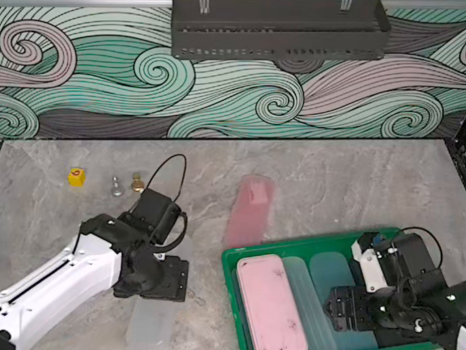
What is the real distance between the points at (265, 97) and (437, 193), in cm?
45.2
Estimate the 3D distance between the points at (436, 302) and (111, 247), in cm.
39.0
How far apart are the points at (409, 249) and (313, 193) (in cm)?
49.8
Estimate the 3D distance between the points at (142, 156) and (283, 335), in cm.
56.2
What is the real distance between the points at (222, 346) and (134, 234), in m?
0.379
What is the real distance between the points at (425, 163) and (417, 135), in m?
0.111
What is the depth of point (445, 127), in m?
1.259
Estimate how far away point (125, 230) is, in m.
0.648
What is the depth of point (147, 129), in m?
1.250
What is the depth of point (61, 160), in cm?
120.5
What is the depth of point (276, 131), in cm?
125.5
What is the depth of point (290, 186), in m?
1.154
